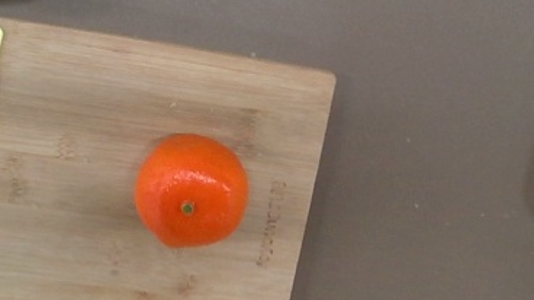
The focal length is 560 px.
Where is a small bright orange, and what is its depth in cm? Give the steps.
Pixel: (193, 184)
Edge pixels: (135, 190), (247, 190)
Size in pixels = 247 - 135 = 112 px
Actual size ≈ 7.1 cm
Distance = focal length × actual size / size in pixels = 560 × 7.1 / 112 = 35.5 cm
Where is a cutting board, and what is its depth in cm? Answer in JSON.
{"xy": [86, 100], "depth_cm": 38.6}
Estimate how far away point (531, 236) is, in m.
0.450
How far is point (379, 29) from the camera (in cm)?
40.8
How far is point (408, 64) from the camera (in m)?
0.415
